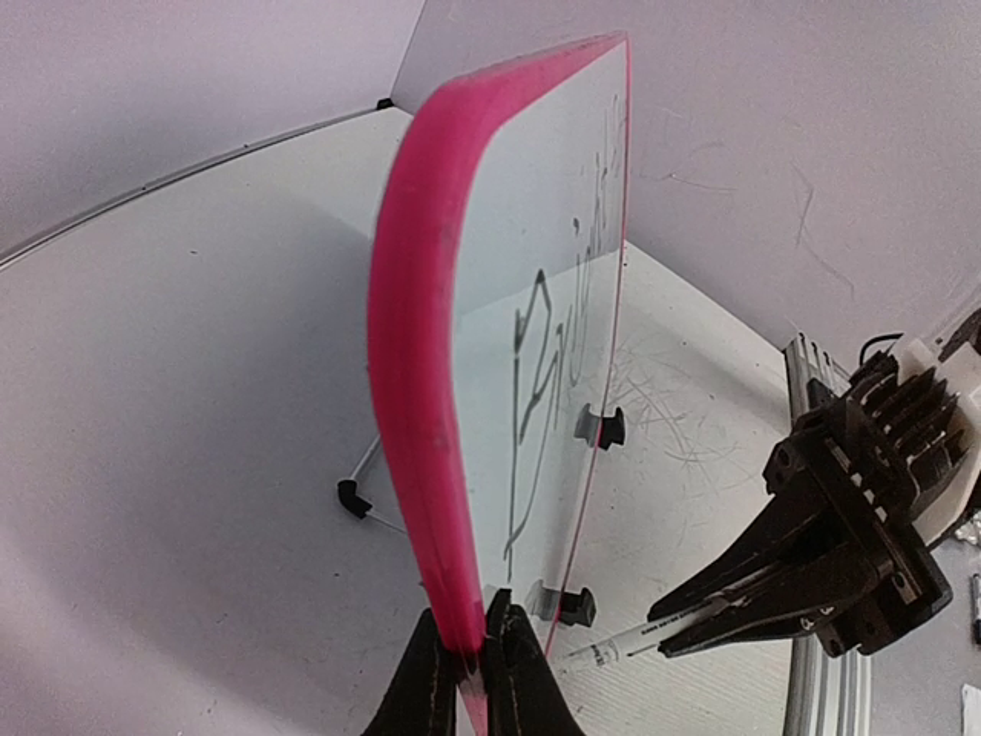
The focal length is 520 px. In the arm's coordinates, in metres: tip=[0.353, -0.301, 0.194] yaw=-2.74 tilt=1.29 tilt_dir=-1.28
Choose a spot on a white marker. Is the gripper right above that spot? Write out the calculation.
White marker: pixel (638, 640)
Where the gripper would land: (346, 720)
Offset right in the picture ≈ 0.085 m
Offset up in the picture ≈ 0.017 m
Picture right, in the arm's axes = (cos(yaw), sin(yaw)) = (cos(-2.74), sin(-2.74)) = (-0.920, -0.391)
Picture up, in the arm's axes = (-sin(yaw), cos(yaw)) = (0.391, -0.920)
Move = offset right × picture right + offset up × picture up = 0.085 × (-0.920, -0.391) + 0.017 × (0.391, -0.920) = (-0.072, -0.049) m
Goal = tip + move = (0.353, -0.301) + (-0.072, -0.049) = (0.281, -0.350) m
Distance to move = √((-0.072)² + (-0.049)²) = 0.087 m
Lined up (within 0.02 m)? 0.087 ≥ 0.02, so no
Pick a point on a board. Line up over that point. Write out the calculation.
Board: pixel (451, 279)
Where the gripper would land: (346, 720)
Offset right in the picture ≈ -0.029 m (measured parallel to the ground, though from here the point appears right of the landing spot)
Offset up in the picture ≈ 0.004 m
Picture right, in the arm's axes = (cos(yaw), sin(yaw)) = (cos(-2.74), sin(-2.74)) = (-0.920, -0.391)
Picture up, in the arm's axes = (-sin(yaw), cos(yaw)) = (0.391, -0.920)
Move = offset right × picture right + offset up × picture up = -0.029 × (-0.920, -0.391) + 0.004 × (0.391, -0.920) = (0.028, 0.008) m
Goal = tip + move = (0.353, -0.301) + (0.028, 0.008) = (0.381, -0.293) m
Distance to move = √(0.028² + 0.008²) = 0.029 m
Lined up before moving (within 0.02 m)? 0.029 ≥ 0.02, so no
